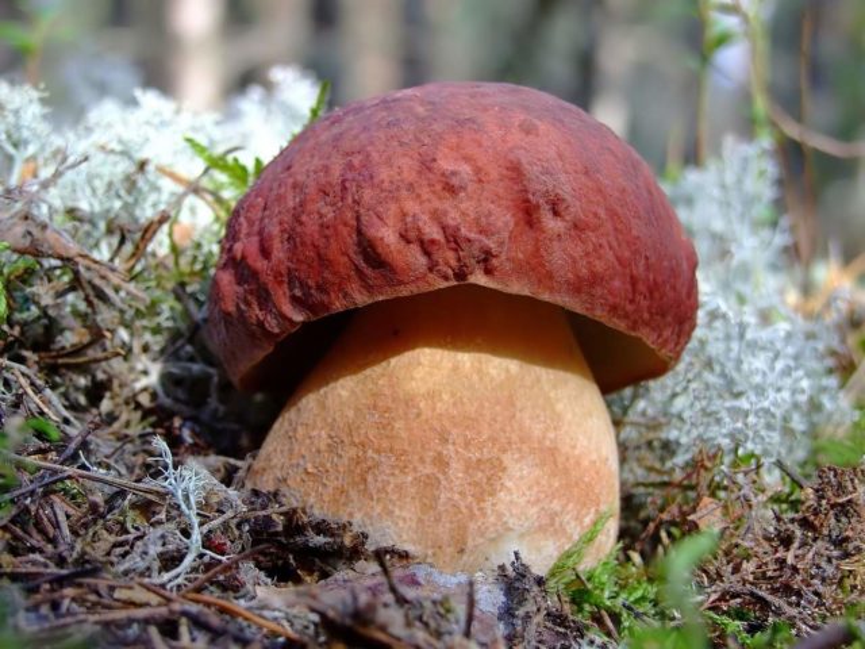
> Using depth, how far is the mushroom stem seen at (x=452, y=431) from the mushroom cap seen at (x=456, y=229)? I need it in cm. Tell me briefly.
~4.4 centimetres
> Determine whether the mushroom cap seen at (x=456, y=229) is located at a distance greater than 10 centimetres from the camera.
Yes.
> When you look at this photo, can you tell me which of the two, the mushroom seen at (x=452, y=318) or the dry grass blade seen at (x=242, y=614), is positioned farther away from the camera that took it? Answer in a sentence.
The mushroom is further.
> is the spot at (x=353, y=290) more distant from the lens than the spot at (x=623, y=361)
No.
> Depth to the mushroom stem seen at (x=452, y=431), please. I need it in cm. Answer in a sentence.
It's roughly 24.4 centimetres from the lens.
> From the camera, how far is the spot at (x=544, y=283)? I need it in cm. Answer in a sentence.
I'd say 23.0 centimetres.
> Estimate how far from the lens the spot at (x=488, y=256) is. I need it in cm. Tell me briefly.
22.7 centimetres.
